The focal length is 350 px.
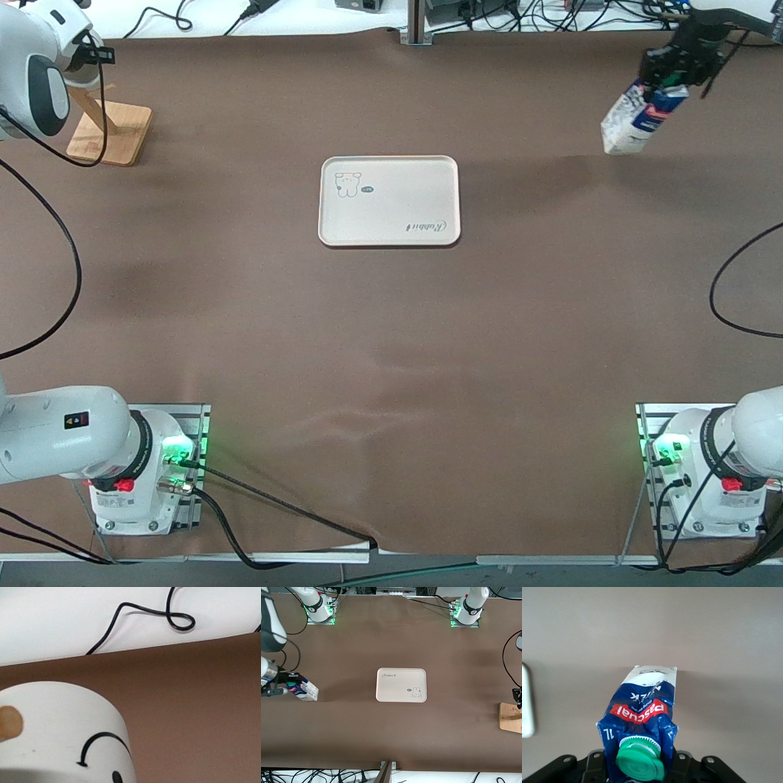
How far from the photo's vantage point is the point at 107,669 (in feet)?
1.721

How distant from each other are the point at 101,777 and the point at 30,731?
36 mm

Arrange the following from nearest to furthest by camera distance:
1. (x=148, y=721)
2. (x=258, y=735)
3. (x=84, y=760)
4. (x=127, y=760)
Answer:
1. (x=84, y=760)
2. (x=127, y=760)
3. (x=258, y=735)
4. (x=148, y=721)

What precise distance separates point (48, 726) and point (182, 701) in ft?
1.083

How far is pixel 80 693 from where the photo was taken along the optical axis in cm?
17.7

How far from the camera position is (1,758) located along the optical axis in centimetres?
14.0

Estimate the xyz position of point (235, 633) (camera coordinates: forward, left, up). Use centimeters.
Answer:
(51.5, -16.0, 7.9)

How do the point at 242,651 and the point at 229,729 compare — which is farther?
the point at 242,651

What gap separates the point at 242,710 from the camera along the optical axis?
17.33 inches

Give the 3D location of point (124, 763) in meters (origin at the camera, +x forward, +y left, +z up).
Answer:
(0.165, 0.003, -0.037)

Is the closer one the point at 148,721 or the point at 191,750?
the point at 191,750

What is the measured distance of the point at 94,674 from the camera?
0.525m

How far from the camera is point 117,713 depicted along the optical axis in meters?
0.187

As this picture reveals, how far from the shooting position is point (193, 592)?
577mm

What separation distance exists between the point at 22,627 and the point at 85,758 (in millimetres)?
511

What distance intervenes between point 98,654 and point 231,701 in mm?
216

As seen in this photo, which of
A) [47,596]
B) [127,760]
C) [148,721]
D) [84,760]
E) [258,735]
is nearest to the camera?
[84,760]

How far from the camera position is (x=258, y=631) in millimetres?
507

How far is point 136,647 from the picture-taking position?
53.9cm

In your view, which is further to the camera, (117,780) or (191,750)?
(191,750)

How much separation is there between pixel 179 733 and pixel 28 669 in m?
0.266

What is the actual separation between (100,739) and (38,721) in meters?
0.029

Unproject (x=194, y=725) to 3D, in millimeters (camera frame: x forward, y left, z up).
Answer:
(445, -83, -52)
